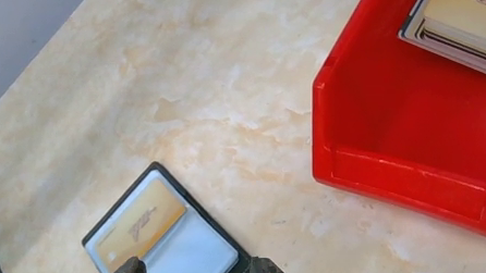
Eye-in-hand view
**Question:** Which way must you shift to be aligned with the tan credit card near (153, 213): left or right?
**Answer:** It's left for the tan credit card near (153, 213).

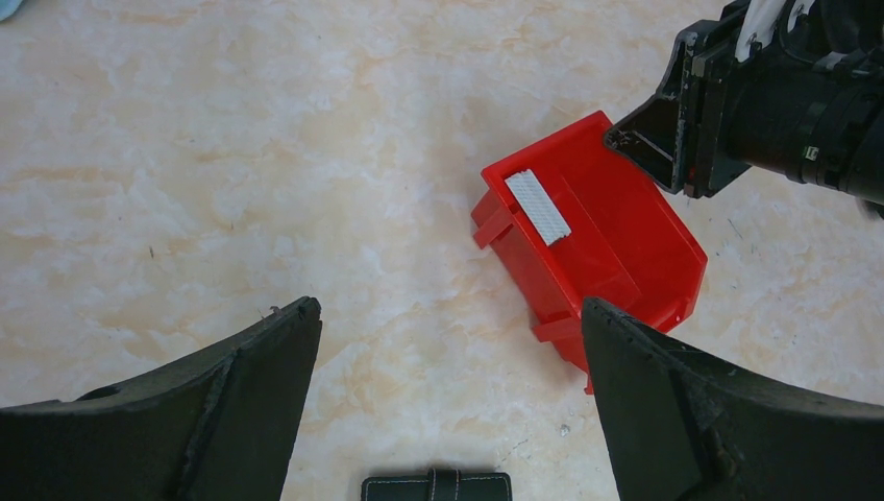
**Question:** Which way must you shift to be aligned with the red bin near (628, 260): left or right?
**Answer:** It's right for the red bin near (628, 260).

